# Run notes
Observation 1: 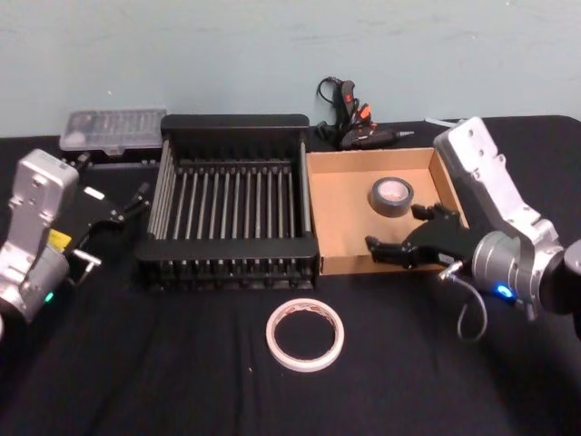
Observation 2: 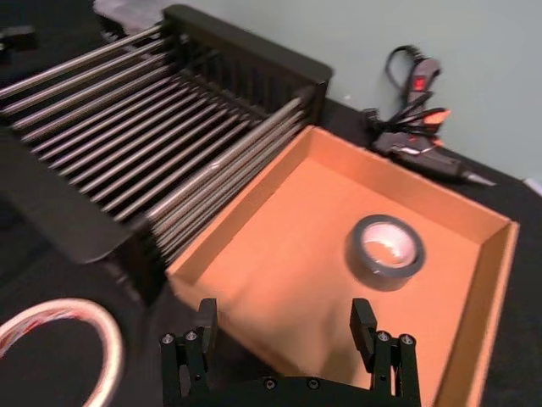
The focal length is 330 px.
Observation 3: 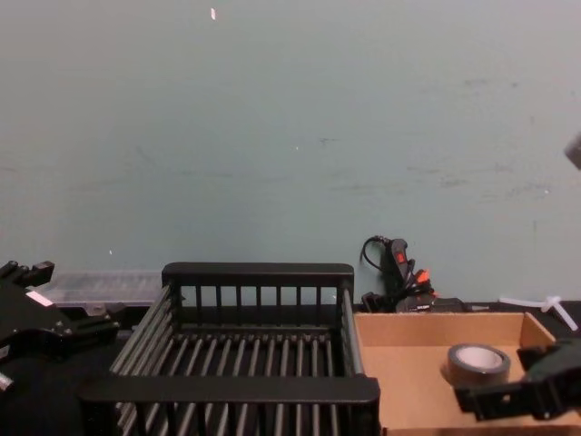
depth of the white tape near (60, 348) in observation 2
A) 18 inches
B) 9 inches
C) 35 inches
B
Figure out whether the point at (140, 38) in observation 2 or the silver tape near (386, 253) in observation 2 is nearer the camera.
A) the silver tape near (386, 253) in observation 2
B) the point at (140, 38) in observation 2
A
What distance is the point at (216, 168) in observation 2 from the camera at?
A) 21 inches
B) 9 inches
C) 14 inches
B
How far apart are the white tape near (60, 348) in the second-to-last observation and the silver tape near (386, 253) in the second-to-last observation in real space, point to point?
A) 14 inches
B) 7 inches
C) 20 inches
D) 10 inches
D
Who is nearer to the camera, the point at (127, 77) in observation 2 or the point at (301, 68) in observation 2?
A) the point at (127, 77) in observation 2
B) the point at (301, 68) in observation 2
B
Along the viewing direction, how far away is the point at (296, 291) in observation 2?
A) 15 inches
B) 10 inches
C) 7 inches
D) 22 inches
B
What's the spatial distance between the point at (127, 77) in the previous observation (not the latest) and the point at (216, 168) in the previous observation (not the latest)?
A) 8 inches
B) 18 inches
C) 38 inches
A
